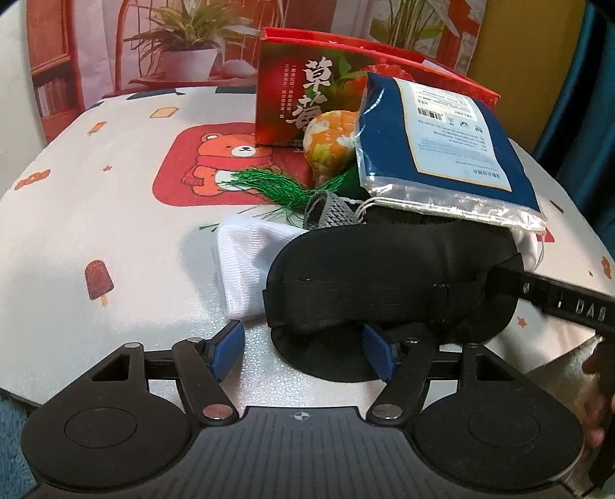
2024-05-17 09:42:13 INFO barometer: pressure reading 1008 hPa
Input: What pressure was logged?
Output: The logged pressure was 1008 hPa.
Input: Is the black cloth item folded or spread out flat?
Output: It is folded over on itself.
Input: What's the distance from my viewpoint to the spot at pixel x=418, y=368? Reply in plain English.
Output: The depth is 79 millimetres.
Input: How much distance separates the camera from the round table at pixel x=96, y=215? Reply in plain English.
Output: The round table at pixel x=96, y=215 sits about 211 millimetres away.
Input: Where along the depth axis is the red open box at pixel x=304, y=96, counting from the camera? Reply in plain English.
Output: About 271 millimetres from the camera.
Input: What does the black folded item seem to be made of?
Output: Soft, stitched fabric
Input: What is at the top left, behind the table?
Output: It is a green leafy plant in a white pot.
